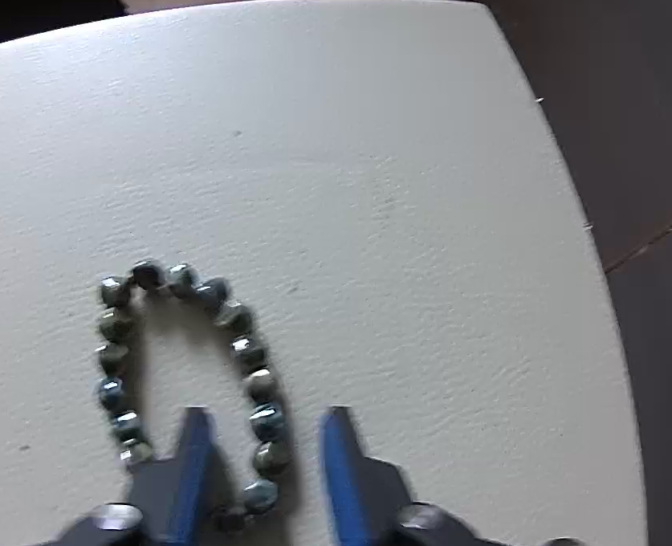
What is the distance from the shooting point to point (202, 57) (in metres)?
0.160

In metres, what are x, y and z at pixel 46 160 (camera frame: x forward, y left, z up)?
(0.138, 0.092, 0.038)

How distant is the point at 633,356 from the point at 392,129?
1.684 feet

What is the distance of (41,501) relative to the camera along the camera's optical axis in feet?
0.336

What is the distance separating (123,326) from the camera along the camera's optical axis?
12.1 centimetres

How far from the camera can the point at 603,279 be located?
0.147m

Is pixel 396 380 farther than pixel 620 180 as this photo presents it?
No

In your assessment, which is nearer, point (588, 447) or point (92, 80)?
point (588, 447)

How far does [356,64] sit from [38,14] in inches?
26.72

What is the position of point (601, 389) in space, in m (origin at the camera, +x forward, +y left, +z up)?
(0.134, -0.083, -0.034)

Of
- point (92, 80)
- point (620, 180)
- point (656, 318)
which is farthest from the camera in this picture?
point (620, 180)

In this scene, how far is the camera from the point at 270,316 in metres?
0.130

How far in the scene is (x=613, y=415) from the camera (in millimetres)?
131

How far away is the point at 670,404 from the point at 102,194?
1.882ft

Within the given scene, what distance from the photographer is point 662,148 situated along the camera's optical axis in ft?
1.452

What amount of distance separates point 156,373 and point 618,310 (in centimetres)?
57.9

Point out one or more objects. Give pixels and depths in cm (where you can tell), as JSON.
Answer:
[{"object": "table", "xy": [336, 133], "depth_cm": 15.4}, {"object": "beaded bracelet", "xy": [232, 318]}]

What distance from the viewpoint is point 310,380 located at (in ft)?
0.411
